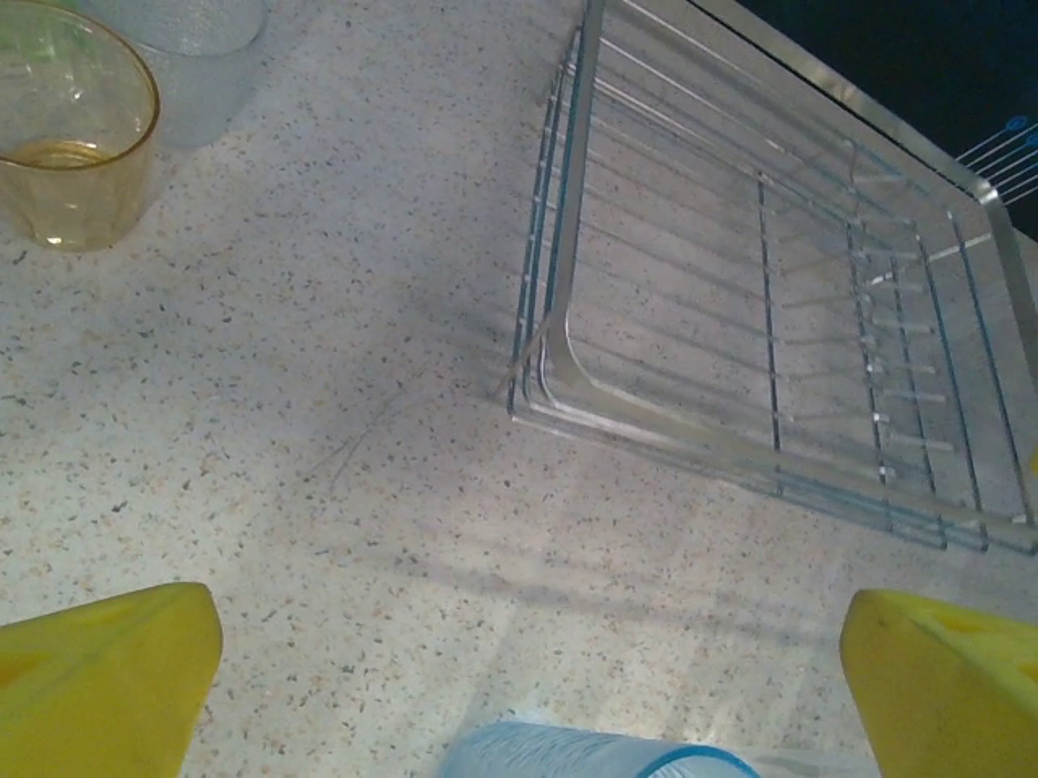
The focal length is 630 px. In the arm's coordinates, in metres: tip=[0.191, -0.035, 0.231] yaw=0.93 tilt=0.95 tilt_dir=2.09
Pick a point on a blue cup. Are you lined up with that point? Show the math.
Blue cup: pixel (506, 749)
Going straight down, the gripper lands at: (281, 627)
Offset right in the picture: about 0.088 m
Offset up in the picture: about -0.046 m
Picture right, in the arm's axes = (cos(yaw), sin(yaw)) = (cos(0.93), sin(0.93)) = (0.598, 0.802)
Picture up, in the arm's axes = (-sin(yaw), cos(yaw)) = (-0.802, 0.598)
Move = offset right * picture right + offset up * picture up = 0.088 * (0.598, 0.802) + (-0.046) * (-0.802, 0.598) = (0.090, 0.043) m
Target = tip + move = (0.191, -0.035) + (0.090, 0.043) = (0.281, 0.008) m
Length of the move = sqrt(0.090^2 + 0.043^2) = 0.100 m
Lined up (within 0.02 m)? 0.100 >= 0.02, so no
